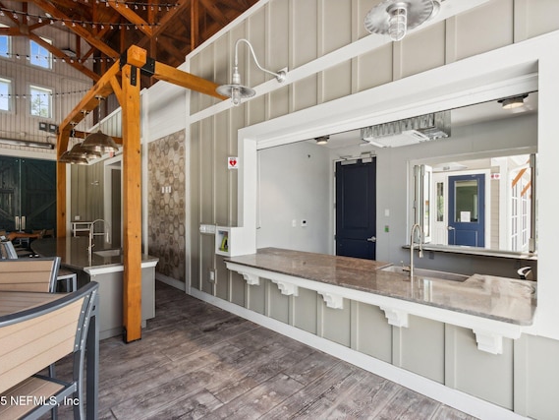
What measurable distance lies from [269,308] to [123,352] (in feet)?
4.83

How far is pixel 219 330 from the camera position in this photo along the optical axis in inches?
129

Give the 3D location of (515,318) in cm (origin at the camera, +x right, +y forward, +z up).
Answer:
(117, 145, -54)

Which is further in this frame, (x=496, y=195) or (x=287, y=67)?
(x=496, y=195)

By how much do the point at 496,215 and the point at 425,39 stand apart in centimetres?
350

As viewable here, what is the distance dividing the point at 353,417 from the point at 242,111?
3.16 metres

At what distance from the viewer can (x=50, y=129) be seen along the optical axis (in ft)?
26.6

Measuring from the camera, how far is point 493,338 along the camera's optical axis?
5.67 feet

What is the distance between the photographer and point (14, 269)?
2.12 meters

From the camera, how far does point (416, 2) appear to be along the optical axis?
1360mm

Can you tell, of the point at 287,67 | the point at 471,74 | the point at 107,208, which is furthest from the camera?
the point at 107,208

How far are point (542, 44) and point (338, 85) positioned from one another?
1.35 m

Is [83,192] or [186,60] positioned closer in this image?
[186,60]

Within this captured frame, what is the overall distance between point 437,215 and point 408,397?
3417 millimetres

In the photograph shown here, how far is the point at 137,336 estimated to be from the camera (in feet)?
9.94

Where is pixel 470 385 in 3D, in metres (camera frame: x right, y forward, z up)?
(1.26, 1.93, -1.16)

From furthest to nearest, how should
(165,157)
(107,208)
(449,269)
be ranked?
(107,208), (165,157), (449,269)

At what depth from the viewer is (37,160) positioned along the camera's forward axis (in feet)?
26.5

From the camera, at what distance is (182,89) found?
185 inches

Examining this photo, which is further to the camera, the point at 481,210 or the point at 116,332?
the point at 481,210

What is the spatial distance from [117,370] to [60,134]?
5410 mm

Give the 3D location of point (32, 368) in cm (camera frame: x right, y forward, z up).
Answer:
(-98, 120, -63)

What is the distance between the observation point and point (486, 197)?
4.51 meters
